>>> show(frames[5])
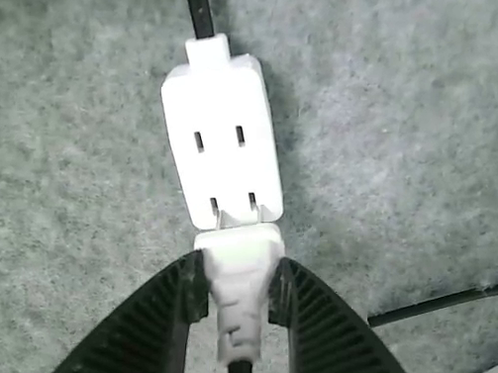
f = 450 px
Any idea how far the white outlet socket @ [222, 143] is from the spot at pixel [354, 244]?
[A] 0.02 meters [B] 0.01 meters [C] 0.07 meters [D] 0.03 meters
C
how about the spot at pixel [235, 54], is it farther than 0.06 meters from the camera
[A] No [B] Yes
B
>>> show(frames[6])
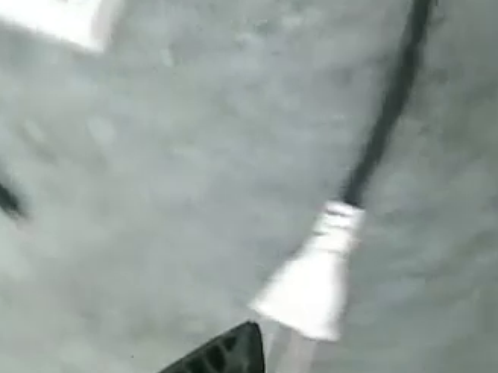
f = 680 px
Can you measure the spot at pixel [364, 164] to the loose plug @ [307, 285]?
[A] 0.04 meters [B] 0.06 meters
A
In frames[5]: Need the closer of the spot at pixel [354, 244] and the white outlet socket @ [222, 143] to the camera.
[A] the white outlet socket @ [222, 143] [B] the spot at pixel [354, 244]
A
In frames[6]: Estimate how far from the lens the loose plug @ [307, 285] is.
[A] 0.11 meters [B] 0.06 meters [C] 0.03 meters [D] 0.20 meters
D
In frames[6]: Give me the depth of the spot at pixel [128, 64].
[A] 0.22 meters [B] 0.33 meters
A
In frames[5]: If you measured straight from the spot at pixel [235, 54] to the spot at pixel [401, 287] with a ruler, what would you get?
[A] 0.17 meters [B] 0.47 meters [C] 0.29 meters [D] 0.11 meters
D
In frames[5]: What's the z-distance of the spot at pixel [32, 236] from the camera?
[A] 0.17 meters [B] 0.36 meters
A
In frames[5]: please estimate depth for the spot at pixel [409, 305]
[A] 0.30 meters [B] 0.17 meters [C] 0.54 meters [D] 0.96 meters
B
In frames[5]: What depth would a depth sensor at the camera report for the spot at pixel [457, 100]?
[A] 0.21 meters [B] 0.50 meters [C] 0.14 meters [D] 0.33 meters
C
